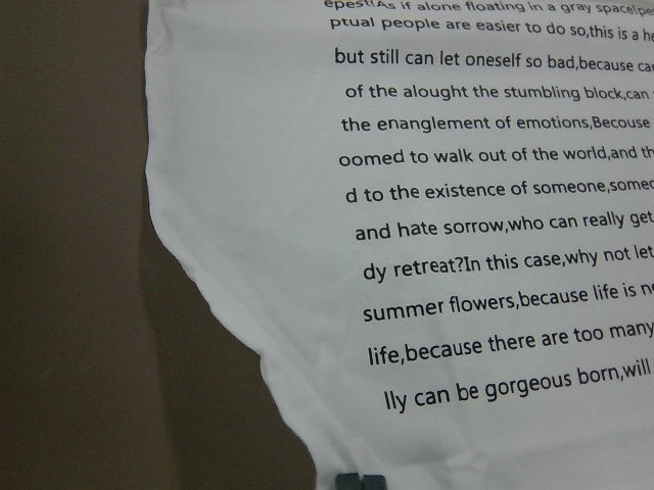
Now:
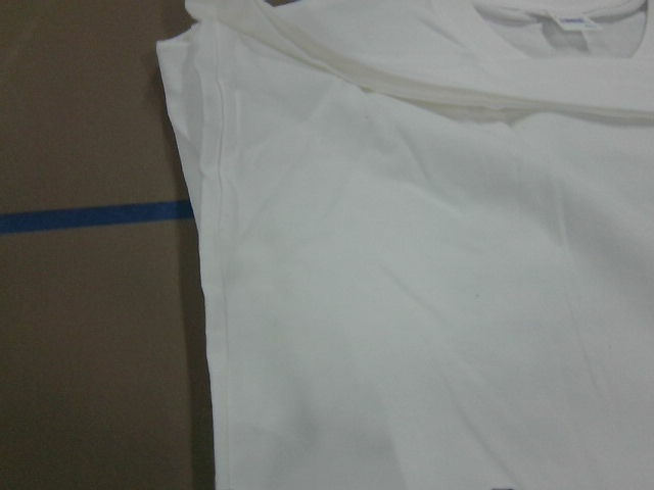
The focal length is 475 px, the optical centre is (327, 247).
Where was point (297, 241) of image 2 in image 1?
out of view
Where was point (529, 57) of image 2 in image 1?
out of view
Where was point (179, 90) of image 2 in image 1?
out of view
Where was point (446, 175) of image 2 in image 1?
out of view
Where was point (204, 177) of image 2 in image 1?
out of view
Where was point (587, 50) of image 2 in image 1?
out of view
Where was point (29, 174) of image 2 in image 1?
out of view
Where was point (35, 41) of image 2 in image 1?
out of view
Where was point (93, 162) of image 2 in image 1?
out of view
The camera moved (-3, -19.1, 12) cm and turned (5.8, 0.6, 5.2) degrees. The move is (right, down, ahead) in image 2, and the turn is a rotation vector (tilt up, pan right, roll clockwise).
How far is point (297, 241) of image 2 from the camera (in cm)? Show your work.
In image 1: out of view, so can't triangulate
Estimated depth ≈ 22.3 cm
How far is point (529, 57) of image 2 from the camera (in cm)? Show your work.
In image 1: out of view, so can't triangulate
Estimated depth ≈ 29.9 cm
